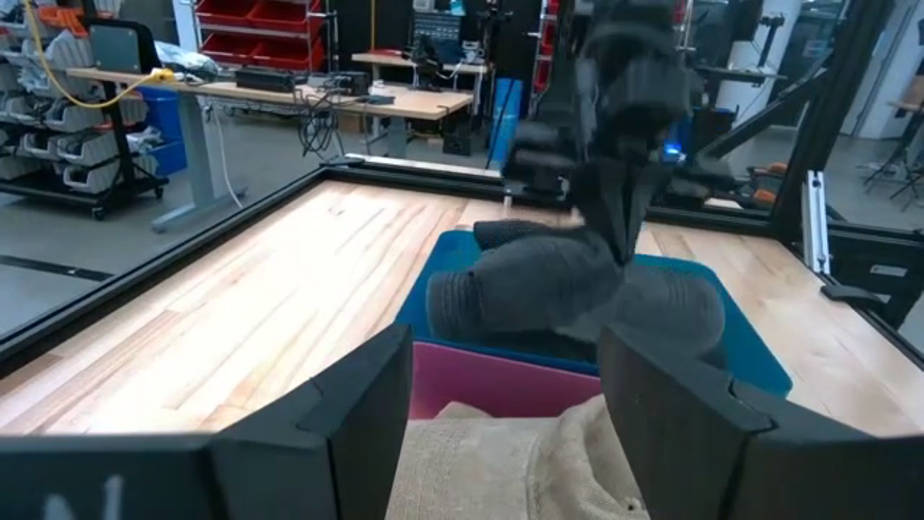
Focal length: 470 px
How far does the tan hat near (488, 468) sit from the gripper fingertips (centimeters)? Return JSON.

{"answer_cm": 14.7}

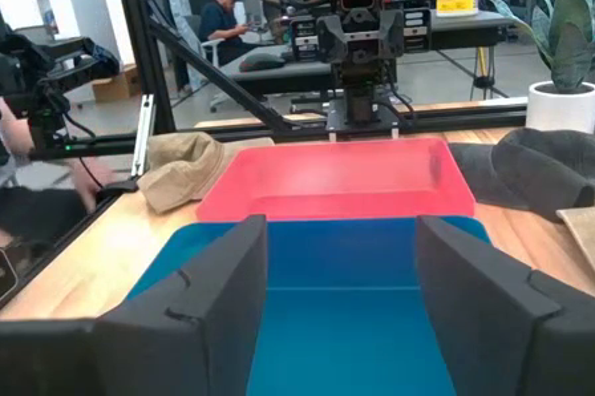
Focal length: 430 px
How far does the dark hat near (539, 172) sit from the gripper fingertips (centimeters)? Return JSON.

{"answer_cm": 42.9}

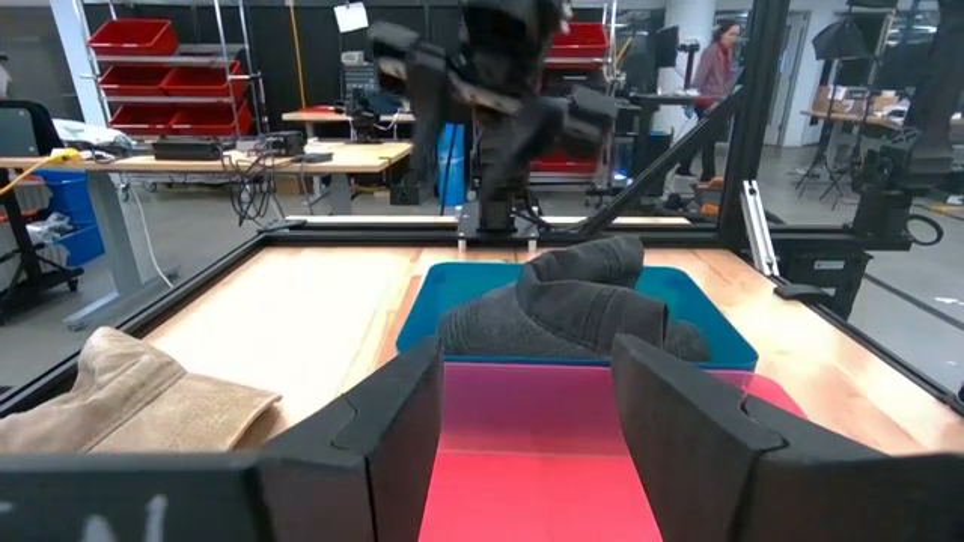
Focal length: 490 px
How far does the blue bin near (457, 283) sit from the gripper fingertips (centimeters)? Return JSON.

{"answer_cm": 40.7}

